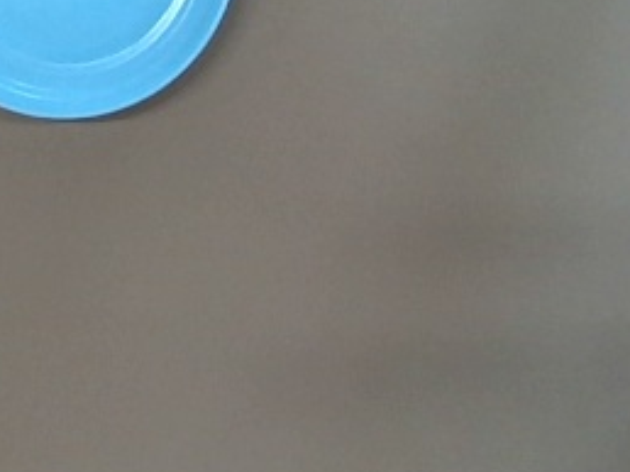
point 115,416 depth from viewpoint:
0.60 m.
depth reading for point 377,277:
0.61 m.
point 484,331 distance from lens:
0.63 m.
